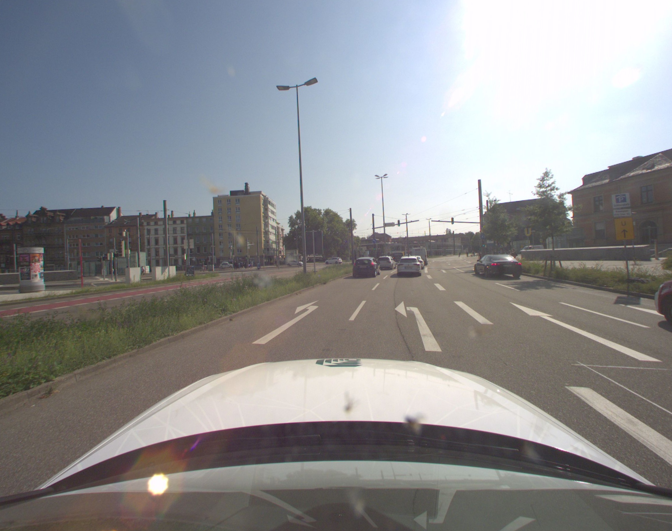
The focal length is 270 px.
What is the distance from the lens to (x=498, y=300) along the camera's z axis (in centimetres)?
894

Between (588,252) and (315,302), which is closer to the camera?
(315,302)

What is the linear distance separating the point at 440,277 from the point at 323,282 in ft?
27.0

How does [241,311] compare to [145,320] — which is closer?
[145,320]

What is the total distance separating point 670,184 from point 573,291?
42.9 meters

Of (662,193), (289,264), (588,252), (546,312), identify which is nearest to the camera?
(546,312)

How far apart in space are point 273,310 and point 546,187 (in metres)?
17.7

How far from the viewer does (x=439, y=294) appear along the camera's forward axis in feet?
34.3

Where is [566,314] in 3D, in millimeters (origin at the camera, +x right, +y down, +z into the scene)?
(5657, 1175, 6810)

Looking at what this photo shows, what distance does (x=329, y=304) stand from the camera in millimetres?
8865

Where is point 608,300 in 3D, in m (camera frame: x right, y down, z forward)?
(8.37, 1.06, 8.51)

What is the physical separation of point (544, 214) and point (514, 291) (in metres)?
8.24

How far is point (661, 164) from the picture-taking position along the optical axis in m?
36.1

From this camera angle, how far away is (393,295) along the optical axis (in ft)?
35.2

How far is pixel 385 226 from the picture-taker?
37.3 meters

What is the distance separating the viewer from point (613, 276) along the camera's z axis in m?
11.6

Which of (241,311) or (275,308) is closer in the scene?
(241,311)

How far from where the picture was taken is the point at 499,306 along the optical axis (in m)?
7.91

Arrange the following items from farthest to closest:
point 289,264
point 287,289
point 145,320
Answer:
1. point 289,264
2. point 287,289
3. point 145,320

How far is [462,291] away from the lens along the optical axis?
1117cm

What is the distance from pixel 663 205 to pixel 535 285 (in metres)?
41.4

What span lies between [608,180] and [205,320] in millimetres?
59303

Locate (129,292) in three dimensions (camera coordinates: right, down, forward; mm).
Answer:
(-11736, 1497, 15610)
